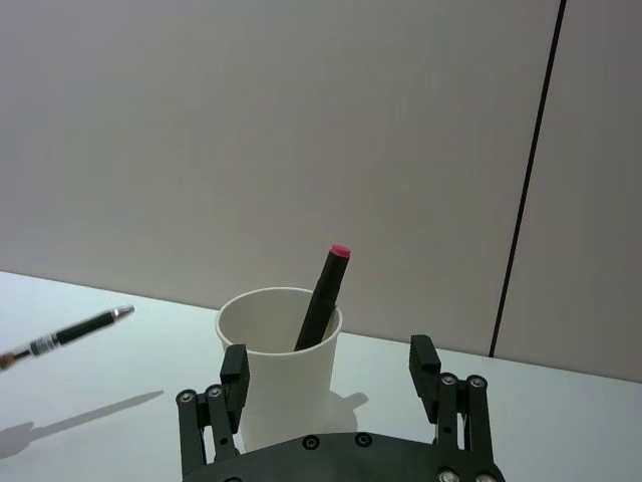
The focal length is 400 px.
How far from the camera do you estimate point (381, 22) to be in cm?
33.7

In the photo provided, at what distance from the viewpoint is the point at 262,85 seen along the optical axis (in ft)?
1.268

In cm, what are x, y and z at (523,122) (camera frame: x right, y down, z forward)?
(17.4, -10.2, 33.4)

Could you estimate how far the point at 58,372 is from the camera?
0.398m

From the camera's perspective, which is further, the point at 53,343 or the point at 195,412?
the point at 53,343

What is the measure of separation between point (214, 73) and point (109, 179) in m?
0.195

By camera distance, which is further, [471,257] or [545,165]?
[471,257]

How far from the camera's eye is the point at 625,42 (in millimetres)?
294

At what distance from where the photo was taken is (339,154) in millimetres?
391

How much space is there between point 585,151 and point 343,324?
295 mm

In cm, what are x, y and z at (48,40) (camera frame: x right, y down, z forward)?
(-29.7, -22.0, 43.0)

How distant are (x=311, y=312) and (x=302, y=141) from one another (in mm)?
187

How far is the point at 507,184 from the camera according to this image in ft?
1.170

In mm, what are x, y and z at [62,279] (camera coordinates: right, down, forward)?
(-372, 56, 569)

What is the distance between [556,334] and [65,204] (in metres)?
0.601

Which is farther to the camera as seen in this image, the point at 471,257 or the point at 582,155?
the point at 471,257

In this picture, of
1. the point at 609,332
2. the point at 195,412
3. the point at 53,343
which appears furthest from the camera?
the point at 609,332

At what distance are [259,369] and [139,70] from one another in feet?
1.141

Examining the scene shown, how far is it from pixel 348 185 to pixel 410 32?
0.146m

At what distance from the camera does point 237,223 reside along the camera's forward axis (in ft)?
1.489

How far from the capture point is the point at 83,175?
1.601 ft

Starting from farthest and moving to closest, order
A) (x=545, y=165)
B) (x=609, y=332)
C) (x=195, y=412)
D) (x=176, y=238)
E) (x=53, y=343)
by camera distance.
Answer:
1. (x=176, y=238)
2. (x=609, y=332)
3. (x=545, y=165)
4. (x=53, y=343)
5. (x=195, y=412)

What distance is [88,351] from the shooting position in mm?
426
